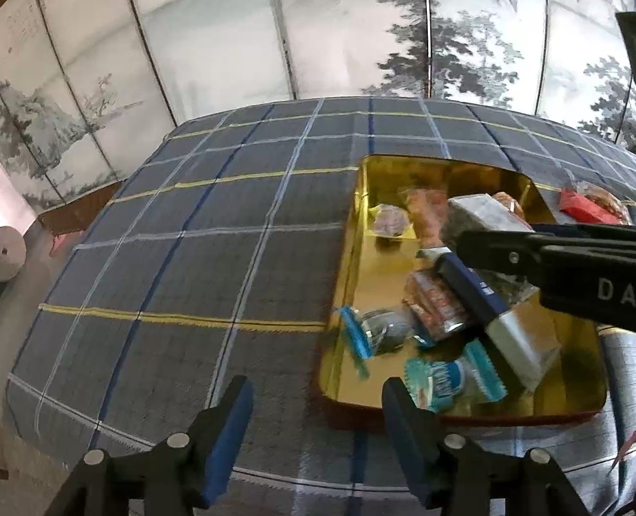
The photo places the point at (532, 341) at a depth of 15.1 cm.
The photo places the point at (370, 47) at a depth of 83.7 cm.
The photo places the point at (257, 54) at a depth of 89.2 cm.
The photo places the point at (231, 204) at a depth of 34.0 cm.
